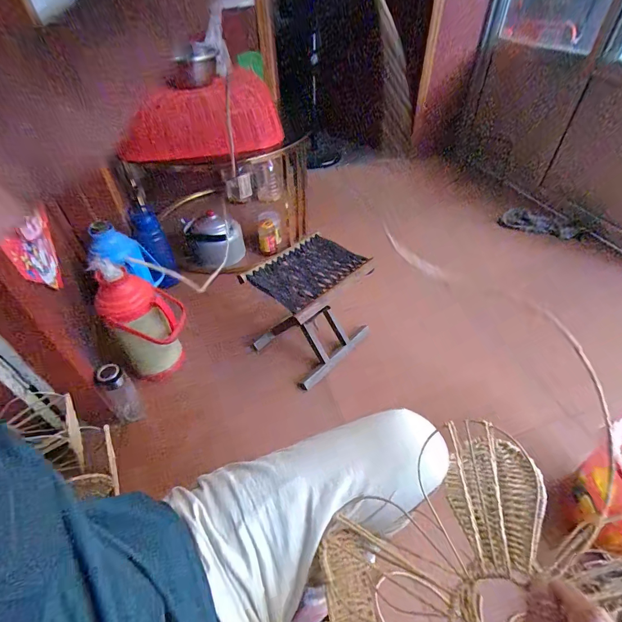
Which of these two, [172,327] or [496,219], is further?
[496,219]

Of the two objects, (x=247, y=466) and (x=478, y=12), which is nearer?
(x=247, y=466)

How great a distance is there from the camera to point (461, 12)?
179.1 cm

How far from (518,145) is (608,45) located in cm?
43.2

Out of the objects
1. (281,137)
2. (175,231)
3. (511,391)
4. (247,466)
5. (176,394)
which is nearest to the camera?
(247,466)

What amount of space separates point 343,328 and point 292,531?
78.4cm

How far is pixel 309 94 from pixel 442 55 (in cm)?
130.5

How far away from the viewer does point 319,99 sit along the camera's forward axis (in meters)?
1.240

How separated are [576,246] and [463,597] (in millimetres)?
1589

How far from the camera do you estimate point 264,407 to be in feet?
3.783

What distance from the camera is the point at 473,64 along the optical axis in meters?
2.017

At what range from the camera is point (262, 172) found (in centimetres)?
171.7

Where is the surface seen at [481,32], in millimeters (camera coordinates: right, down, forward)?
(933, -1525, 1885)

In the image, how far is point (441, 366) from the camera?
1.043 meters

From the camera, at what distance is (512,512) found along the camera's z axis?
0.416 meters

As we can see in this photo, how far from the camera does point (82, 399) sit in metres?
0.892

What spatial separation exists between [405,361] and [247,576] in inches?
31.86

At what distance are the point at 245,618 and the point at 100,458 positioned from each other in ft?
1.779

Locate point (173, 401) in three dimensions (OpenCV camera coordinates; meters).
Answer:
(-0.431, 0.285, 1.078)

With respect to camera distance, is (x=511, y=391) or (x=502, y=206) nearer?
(x=511, y=391)

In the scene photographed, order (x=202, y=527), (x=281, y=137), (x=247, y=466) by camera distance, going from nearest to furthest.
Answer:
(x=202, y=527), (x=247, y=466), (x=281, y=137)

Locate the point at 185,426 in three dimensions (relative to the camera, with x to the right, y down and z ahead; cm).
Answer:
(-39.3, 36.3, 108.1)

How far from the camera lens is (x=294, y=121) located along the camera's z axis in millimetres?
1250
